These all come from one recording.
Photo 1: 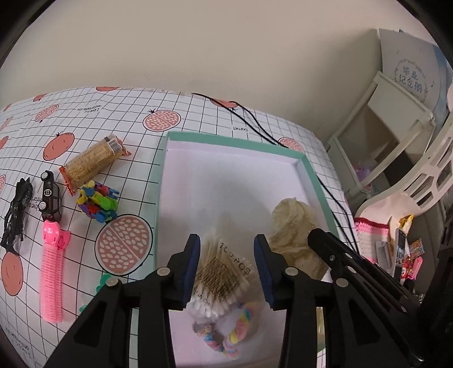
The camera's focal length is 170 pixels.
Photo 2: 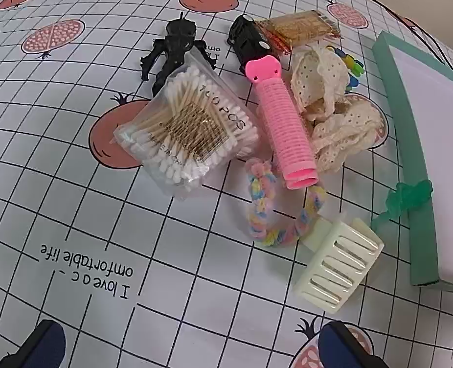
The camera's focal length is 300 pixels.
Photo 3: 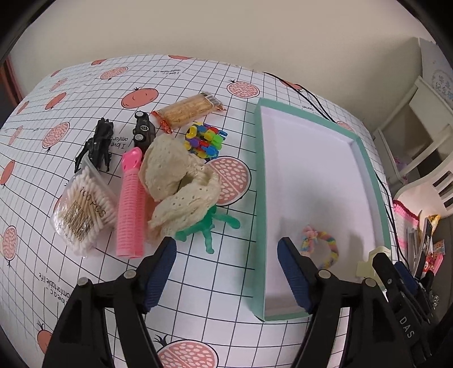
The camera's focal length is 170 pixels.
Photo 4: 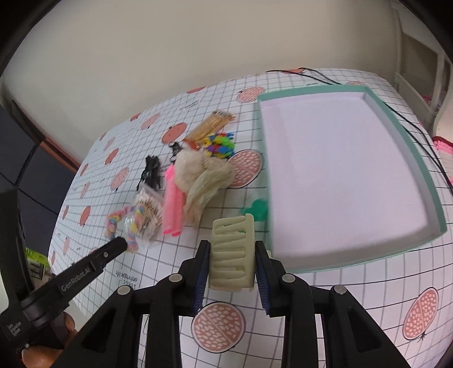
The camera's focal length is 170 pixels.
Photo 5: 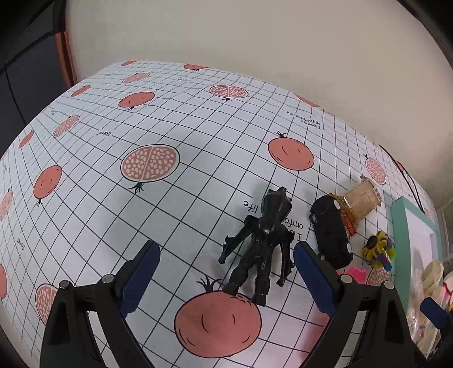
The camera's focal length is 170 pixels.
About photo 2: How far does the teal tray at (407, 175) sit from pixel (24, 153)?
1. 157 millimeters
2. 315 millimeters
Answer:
2
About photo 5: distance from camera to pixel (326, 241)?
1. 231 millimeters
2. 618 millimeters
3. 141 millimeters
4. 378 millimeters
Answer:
3
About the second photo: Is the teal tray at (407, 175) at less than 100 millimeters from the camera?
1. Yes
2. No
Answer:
2
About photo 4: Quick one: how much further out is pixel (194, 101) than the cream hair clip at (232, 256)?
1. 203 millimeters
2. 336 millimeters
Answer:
2
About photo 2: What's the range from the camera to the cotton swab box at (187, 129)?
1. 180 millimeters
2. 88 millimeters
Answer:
1
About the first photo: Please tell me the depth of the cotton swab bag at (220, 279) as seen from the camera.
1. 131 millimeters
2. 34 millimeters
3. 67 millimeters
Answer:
1
